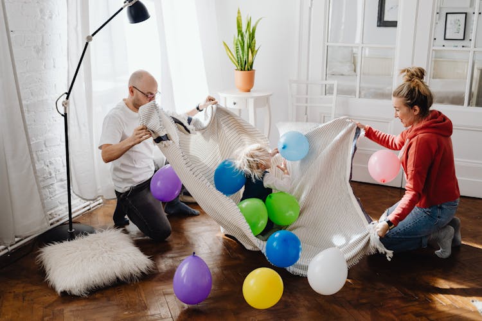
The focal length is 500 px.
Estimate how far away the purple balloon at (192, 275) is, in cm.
228.9
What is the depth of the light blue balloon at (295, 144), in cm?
281.4
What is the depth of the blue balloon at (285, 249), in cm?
248.6
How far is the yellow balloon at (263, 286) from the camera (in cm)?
224.4
